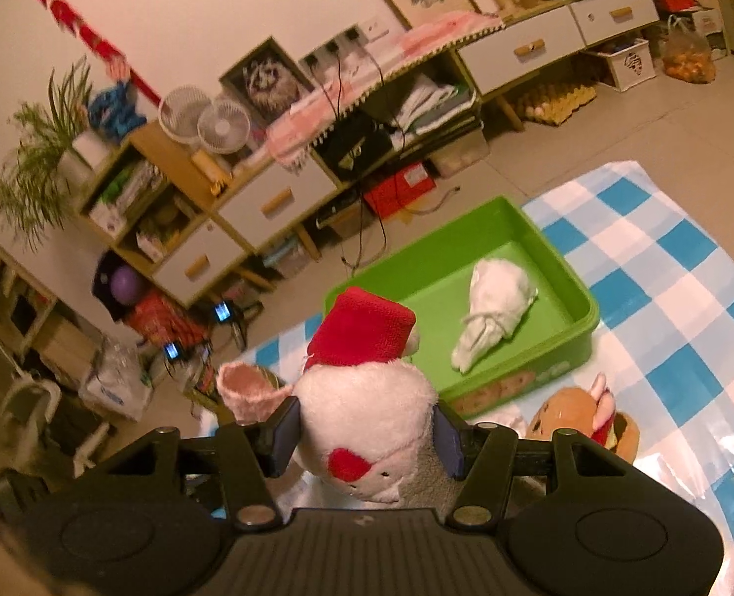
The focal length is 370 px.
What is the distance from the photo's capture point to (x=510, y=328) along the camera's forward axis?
1.063 feet

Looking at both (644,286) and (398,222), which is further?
(398,222)

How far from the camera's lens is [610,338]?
27.7 centimetres

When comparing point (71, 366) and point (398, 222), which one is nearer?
point (398, 222)

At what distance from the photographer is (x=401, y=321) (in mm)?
135

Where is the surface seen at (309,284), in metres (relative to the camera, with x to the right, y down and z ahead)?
(-0.205, -0.050, 1.294)

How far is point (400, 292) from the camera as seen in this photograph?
459 millimetres

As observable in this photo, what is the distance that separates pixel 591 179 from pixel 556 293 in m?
0.201

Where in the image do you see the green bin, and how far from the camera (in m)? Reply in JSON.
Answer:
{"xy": [533, 235], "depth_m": 0.332}

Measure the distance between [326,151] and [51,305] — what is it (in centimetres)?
166.6

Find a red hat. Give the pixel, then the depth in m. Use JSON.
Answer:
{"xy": [360, 331], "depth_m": 0.136}

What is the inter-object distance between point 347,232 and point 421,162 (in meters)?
0.360

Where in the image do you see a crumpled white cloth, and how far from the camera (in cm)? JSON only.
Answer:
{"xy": [494, 314], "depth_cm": 31.8}

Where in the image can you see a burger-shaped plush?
(583,423)

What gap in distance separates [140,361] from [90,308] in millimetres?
427

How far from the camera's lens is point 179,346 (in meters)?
1.372

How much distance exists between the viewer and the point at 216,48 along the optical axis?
3.305 ft

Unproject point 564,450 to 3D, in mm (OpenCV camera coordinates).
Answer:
(47, 35, 73)

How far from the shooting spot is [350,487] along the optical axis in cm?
12.3

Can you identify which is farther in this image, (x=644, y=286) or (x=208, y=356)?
(x=208, y=356)

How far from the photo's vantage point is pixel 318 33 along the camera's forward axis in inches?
41.27
